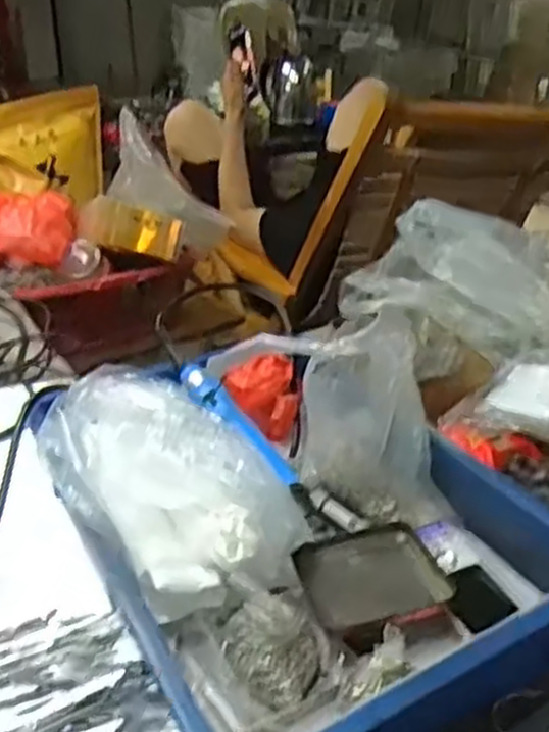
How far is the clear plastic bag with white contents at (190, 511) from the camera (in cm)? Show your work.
Opposite edges: (94, 371), (265, 588)
Actual span ≈ 19.8 cm
Span in the image = sqrt((265 - 94)^2 + (588 - 371)^2) = 276 px
Focal length ≈ 810 px
Distance from the camera = focal length * actual span / span in the image = 810 * 19.8 / 276 = 58.1 cm
